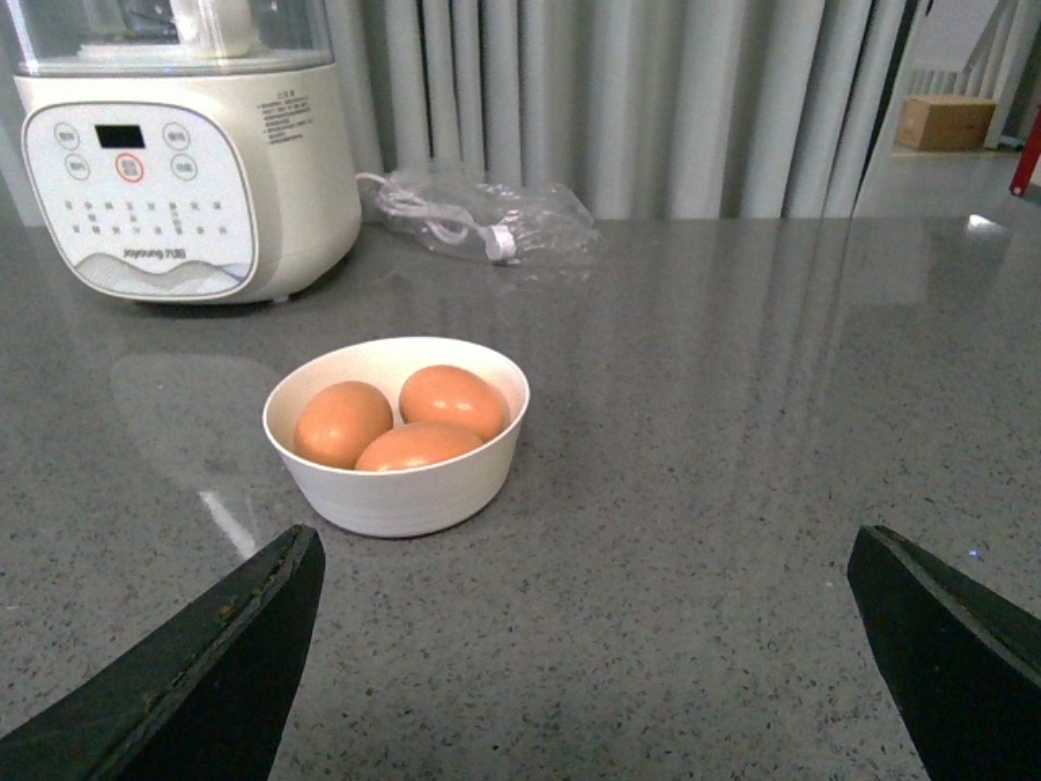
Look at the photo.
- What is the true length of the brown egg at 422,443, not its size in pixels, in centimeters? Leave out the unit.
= 4.7
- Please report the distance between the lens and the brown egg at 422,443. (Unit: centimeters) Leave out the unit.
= 26.2
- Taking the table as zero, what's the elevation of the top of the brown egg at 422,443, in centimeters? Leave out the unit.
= 4.3
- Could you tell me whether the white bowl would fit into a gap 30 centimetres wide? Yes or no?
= yes
